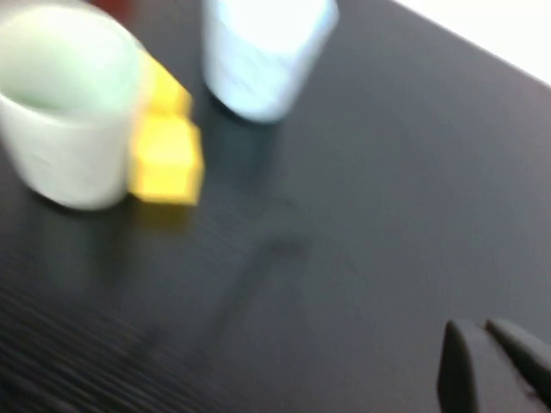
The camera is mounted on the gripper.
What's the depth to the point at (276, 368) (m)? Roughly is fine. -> 0.30
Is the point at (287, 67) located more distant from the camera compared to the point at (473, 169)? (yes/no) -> No.
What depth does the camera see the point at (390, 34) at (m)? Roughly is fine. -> 0.51
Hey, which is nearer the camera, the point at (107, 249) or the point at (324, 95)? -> point at (107, 249)
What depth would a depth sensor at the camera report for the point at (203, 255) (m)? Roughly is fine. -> 0.32
